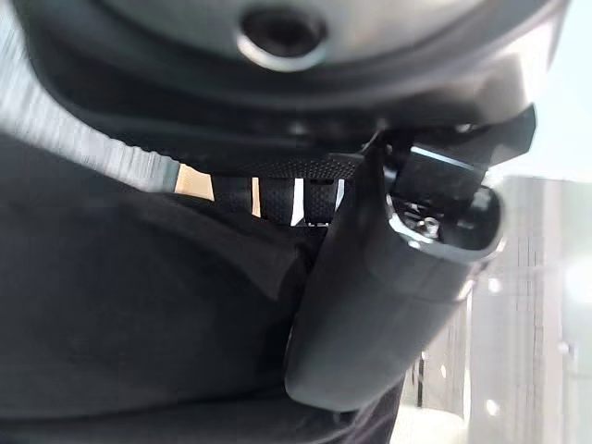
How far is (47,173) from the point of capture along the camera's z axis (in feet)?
0.328

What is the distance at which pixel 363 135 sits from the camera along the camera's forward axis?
0.064 metres

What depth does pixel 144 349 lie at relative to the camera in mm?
92

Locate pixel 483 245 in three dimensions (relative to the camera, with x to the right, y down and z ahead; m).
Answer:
(0.039, 0.003, 0.063)

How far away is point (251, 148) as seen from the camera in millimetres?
70

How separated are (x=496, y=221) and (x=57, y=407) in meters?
0.129

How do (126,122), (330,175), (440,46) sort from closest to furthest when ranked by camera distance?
(440,46) → (126,122) → (330,175)

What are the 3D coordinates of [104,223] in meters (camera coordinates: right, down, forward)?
(-0.074, -0.003, 0.101)

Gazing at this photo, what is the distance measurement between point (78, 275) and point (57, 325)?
16 mm

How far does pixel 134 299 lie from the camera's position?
0.096m

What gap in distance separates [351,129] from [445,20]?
0.081 ft

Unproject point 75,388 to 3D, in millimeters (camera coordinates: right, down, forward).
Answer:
(-70, 47, 84)

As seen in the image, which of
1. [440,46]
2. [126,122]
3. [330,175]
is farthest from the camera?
[330,175]

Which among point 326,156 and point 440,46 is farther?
point 326,156

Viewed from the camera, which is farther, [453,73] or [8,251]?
[8,251]

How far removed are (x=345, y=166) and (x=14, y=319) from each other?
0.108m

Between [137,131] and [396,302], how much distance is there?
7.6 centimetres

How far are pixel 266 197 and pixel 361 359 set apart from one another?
0.068 m

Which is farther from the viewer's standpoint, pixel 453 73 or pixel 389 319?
pixel 389 319

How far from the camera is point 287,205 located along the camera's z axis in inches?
4.66

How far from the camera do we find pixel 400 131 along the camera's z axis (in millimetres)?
62

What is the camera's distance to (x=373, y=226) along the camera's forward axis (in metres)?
0.066

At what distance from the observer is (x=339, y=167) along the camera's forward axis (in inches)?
3.29
